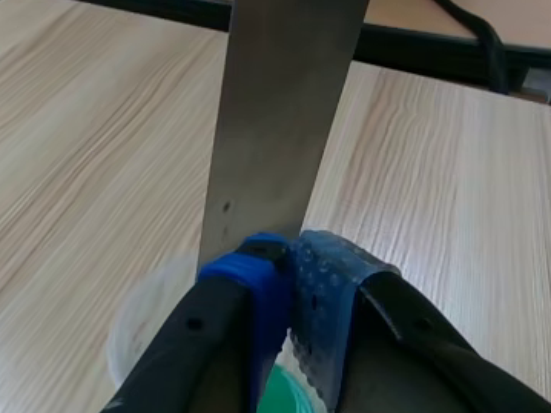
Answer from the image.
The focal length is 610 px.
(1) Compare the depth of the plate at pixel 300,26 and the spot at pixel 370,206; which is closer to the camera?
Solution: The plate at pixel 300,26
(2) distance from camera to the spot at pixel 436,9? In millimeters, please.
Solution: Around 697 mm
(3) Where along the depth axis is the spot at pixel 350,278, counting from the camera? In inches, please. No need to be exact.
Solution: Around 4 in
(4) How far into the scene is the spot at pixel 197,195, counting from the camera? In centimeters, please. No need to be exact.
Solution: Around 41 cm
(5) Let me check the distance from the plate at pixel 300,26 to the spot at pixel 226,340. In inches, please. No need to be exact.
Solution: Around 3 in
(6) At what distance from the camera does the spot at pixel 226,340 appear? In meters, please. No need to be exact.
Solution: Around 0.09 m
